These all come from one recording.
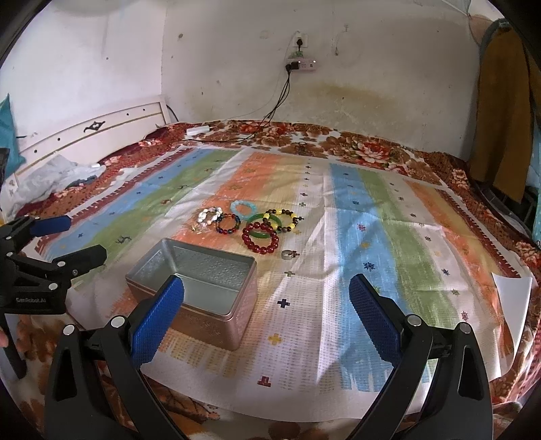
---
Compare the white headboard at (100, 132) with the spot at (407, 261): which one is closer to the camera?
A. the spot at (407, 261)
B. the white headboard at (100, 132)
A.
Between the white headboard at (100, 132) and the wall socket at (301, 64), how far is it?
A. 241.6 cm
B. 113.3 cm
B.
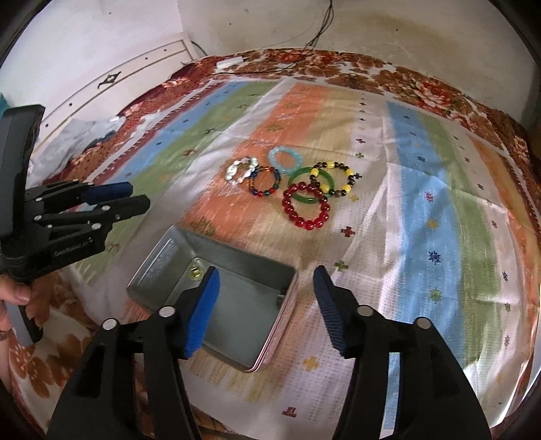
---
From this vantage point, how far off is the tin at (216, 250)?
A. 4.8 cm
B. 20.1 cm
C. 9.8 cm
B.
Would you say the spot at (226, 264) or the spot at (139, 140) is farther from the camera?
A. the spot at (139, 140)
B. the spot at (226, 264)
A.
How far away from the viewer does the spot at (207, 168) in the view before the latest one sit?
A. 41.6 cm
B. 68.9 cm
B.
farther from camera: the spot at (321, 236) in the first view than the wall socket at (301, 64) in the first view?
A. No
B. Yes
A.
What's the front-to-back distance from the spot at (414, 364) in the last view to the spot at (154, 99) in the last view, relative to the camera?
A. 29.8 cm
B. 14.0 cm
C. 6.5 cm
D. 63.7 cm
D.
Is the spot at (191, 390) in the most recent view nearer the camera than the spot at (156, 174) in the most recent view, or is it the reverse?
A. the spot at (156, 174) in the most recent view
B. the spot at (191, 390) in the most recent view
B.
